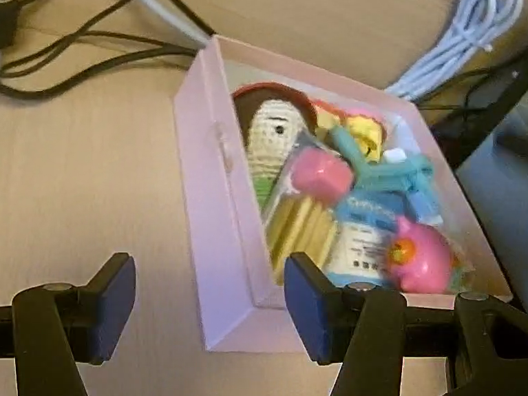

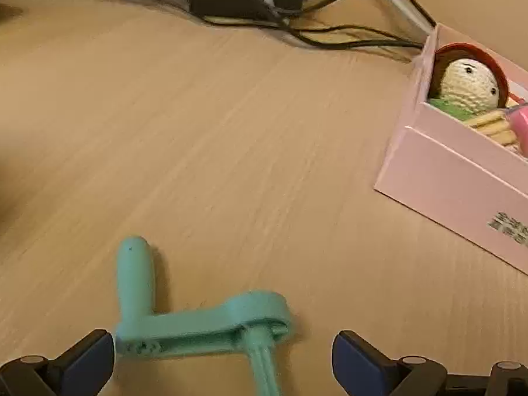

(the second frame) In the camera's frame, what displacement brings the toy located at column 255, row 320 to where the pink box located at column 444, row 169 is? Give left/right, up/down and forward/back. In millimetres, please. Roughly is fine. Right 115 mm, up 71 mm, forward 65 mm
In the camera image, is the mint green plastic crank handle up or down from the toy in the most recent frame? Up
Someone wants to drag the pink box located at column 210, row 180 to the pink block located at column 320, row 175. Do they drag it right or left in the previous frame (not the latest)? Right
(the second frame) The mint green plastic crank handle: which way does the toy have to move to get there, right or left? Left
